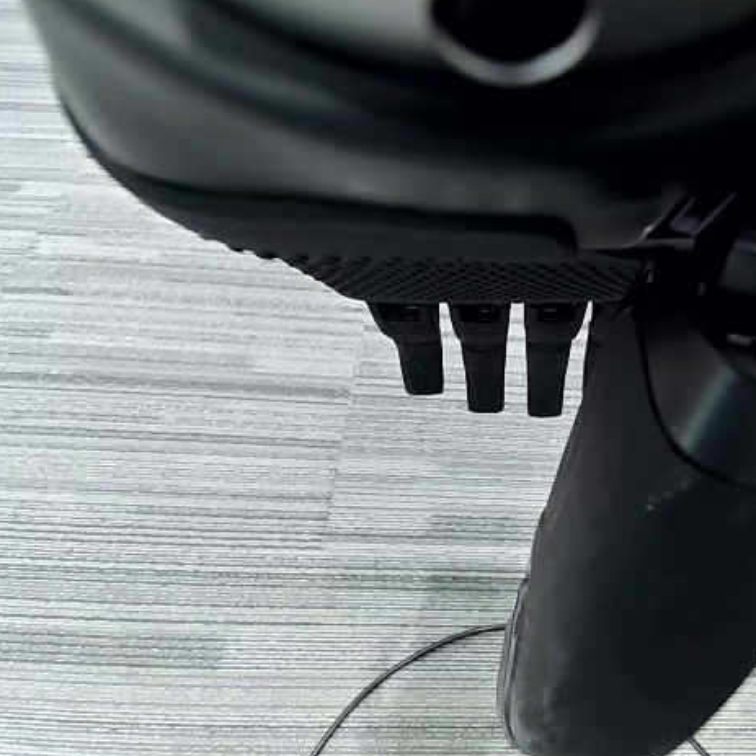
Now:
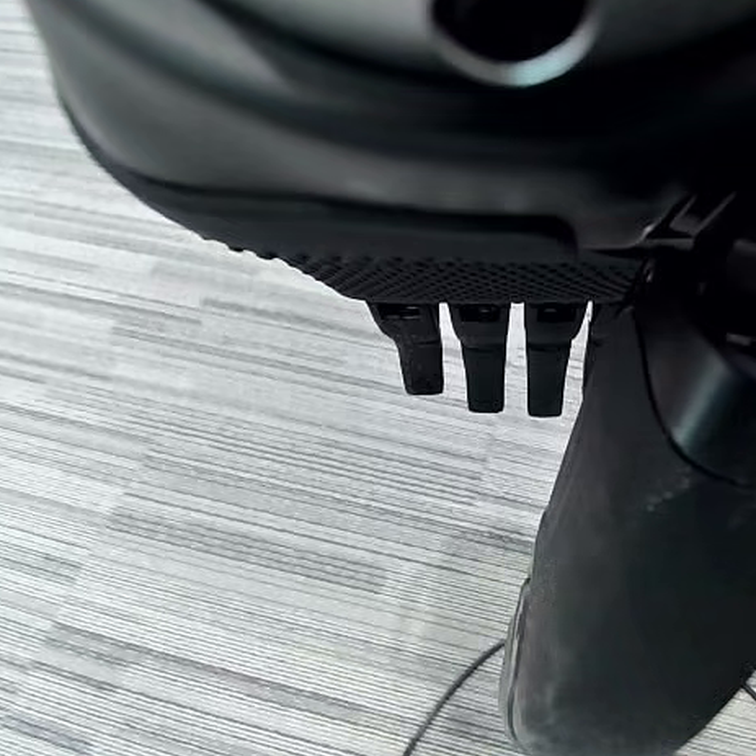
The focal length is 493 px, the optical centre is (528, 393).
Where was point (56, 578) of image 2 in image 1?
out of view
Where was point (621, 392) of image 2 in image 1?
on the gripper
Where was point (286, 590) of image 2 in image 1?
[100, 686]
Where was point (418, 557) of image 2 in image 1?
[257, 617]
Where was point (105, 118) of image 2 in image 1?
on the gripper
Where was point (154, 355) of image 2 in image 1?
out of view
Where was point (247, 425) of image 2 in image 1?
[43, 506]
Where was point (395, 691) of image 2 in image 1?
out of view
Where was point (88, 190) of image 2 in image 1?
out of view
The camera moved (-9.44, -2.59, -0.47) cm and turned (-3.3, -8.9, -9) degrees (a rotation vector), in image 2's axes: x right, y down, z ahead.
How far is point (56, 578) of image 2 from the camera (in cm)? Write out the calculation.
Same point in image 1: out of view, so can't triangulate
Depth by eye ≈ 50.5 cm
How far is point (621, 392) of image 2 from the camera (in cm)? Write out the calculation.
Same point in image 1: it moves with the camera, so can't triangulate
Depth by eye ≈ 6.4 cm
